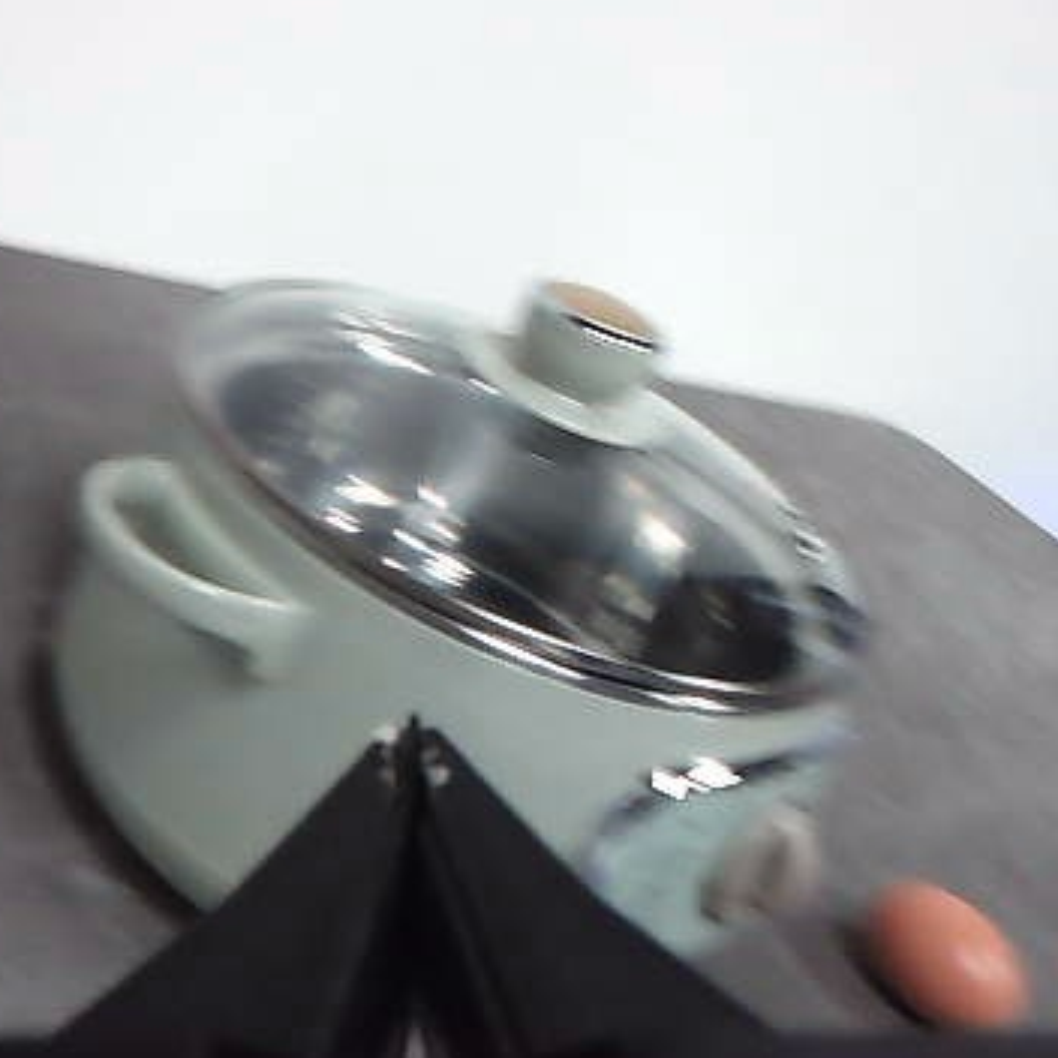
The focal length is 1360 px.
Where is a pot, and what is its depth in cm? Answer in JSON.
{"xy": [302, 683], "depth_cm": 34.7}
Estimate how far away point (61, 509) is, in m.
0.578
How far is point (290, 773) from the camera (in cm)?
35.6
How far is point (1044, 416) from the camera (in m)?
1.344
